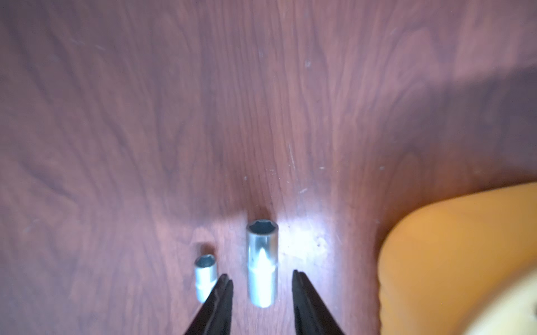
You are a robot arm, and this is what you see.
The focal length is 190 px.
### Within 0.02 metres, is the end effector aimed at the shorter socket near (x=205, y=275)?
No

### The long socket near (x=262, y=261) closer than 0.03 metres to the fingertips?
Yes

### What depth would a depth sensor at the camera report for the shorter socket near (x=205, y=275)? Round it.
Close to 0.12 metres.

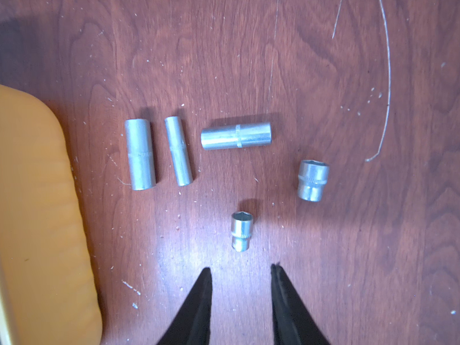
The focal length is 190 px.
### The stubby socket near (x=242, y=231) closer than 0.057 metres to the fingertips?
Yes

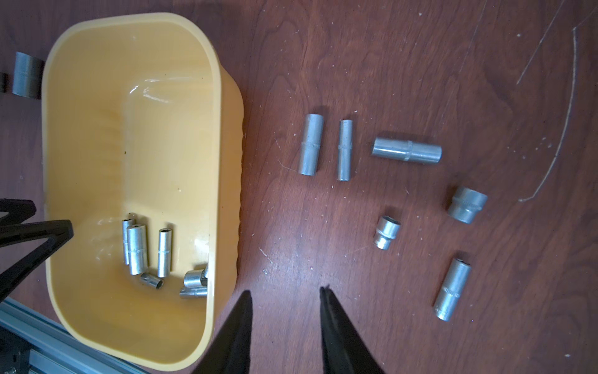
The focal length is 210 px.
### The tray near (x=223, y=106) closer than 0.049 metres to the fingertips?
No

